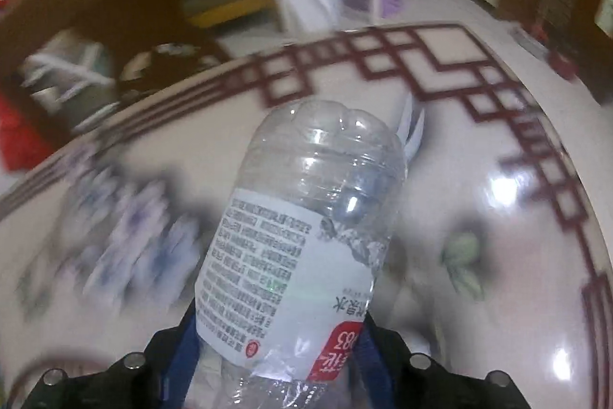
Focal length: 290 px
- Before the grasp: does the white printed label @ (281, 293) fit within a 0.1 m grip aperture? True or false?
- True.
